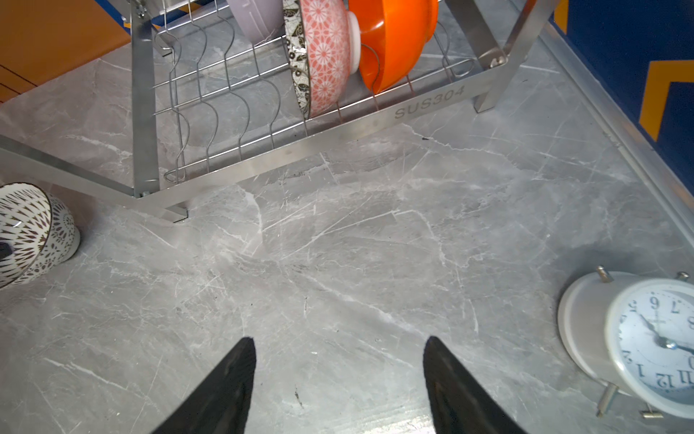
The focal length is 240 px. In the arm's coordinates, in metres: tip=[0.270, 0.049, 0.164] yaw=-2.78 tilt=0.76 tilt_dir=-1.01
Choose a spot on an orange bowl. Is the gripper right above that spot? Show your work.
Orange bowl: pixel (394, 38)
Where the gripper would land: (369, 312)
Gap right in the picture ≈ 0.031 m
Gap up in the picture ≈ 0.197 m
Picture right, in the arm's axes = (cos(yaw), sin(yaw)) = (cos(-2.78), sin(-2.78)) = (-0.935, -0.354)
Picture up, in the arm's axes = (-sin(yaw), cos(yaw)) = (0.354, -0.935)
Move = gap right · picture right + gap up · picture up = 0.031 · (-0.935, -0.354) + 0.197 · (0.354, -0.935) = (0.041, -0.195) m
Goal = tip + move = (0.270, 0.049) + (0.041, -0.195) = (0.311, -0.146) m
Distance to move = √(0.041² + (-0.195)²) = 0.199 m
Lined up (within 0.02 m)? 0.199 ≥ 0.02, so no
